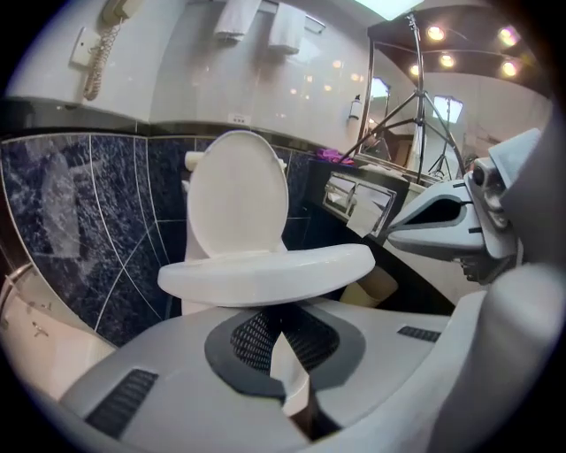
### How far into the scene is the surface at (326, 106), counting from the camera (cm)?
57.3cm from the camera.

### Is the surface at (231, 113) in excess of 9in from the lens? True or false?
True.

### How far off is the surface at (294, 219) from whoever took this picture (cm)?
The surface at (294, 219) sits about 86.5cm away.

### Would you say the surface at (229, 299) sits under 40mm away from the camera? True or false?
False.

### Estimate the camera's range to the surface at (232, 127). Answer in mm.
Around 494mm.

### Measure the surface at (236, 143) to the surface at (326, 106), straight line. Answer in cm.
Estimated: 58.6cm.

